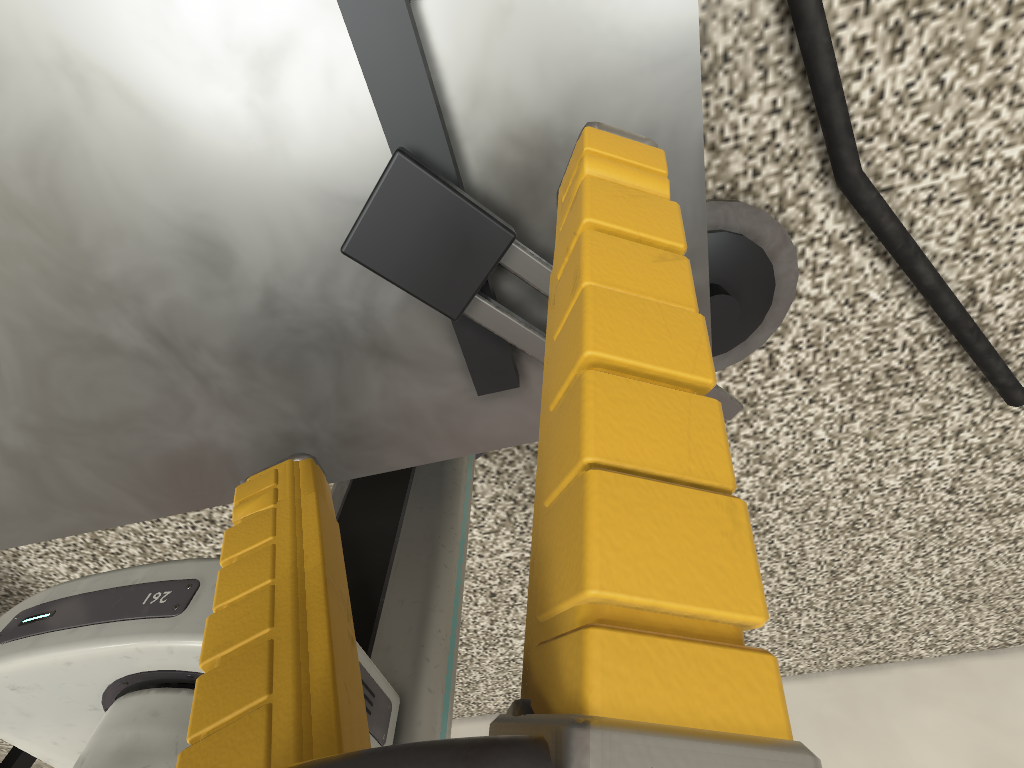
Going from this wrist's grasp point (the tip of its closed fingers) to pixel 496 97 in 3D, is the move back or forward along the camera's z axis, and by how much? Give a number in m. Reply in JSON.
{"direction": "forward", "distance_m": 0.063}

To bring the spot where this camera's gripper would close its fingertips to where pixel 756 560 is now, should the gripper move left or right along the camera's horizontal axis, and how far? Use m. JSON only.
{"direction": "right", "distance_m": 0.022}

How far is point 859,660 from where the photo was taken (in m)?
2.045

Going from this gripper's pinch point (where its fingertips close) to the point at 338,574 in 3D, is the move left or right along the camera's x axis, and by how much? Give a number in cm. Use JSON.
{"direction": "left", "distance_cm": 4.0}

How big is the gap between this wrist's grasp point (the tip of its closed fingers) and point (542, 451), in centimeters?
7.6

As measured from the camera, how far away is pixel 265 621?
0.093m

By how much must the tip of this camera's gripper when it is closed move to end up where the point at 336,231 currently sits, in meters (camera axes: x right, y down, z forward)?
(-0.085, -0.085, 0.093)

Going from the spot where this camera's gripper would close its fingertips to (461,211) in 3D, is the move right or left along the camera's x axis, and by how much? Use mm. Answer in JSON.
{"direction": "left", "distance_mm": 21}

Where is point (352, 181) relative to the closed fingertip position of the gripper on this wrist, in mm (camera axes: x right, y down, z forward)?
(-73, -104, 81)

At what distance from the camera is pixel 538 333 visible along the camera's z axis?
24.3 centimetres

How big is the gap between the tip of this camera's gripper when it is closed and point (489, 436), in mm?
163

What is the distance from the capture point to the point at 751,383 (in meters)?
1.293

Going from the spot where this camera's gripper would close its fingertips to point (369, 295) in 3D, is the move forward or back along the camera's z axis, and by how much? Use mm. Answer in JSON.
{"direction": "forward", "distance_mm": 110}

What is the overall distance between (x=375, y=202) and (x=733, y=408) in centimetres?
22.1

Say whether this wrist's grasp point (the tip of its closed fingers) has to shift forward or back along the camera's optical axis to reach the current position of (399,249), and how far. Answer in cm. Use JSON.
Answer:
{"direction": "forward", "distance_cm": 6.8}

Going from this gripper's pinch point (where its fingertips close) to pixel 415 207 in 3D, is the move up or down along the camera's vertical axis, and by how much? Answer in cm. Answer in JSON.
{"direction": "up", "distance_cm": 8.4}

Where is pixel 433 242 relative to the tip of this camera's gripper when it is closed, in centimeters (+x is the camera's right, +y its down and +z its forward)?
(-3.4, -7.2, 6.8)

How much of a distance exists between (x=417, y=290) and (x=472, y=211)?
0.043 m

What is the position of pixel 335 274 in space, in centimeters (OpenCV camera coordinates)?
(-8.9, -5.5, 24.5)

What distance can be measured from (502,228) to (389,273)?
2.10 inches
